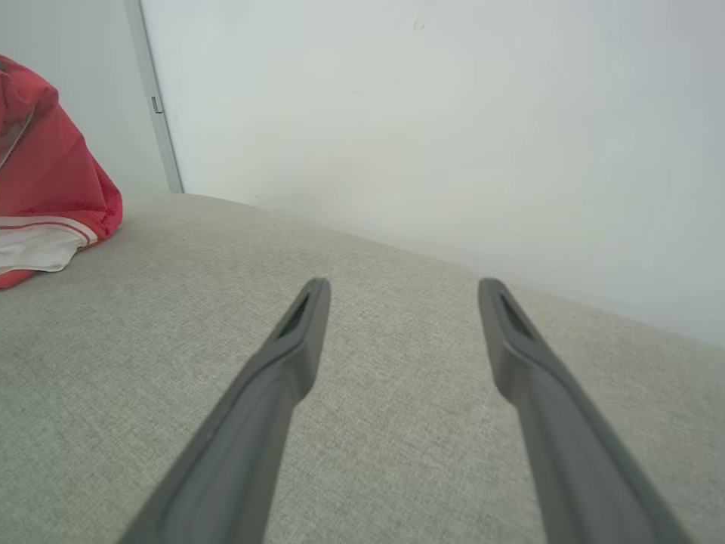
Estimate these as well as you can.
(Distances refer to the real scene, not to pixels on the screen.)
<question>Distance, the spot at pixel (260, 250) to the spot at pixel (618, 26)? Roughly is fine. Reply in plain English.</question>
<answer>Roughly 46 cm.</answer>
<question>Which is further into the scene, the spot at pixel (260, 250) or the spot at pixel (390, 408)? Reply in plain English.</question>
<answer>It's the spot at pixel (260, 250).</answer>
<question>how much further back is the spot at pixel (231, 258) compared to the spot at pixel (467, 450)
Roughly is fine. Reply in plain English.</question>
<answer>20 cm farther.</answer>
<question>I need to know which of the spot at pixel (553, 107) and the spot at pixel (618, 26) is farther from the camera. Reply in plain English.</question>
<answer>The spot at pixel (553, 107) is deeper.</answer>
<question>What is the distance between the camera and the spot at pixel (146, 362)? Roughly is fine. Reply in plain English.</question>
<answer>Its depth is about 26 cm.</answer>
<question>Can you estimate how far the spot at pixel (390, 408) is from the spot at pixel (553, 107)? Roughly is fine. Reply in plain English.</question>
<answer>It's about 41 cm.</answer>
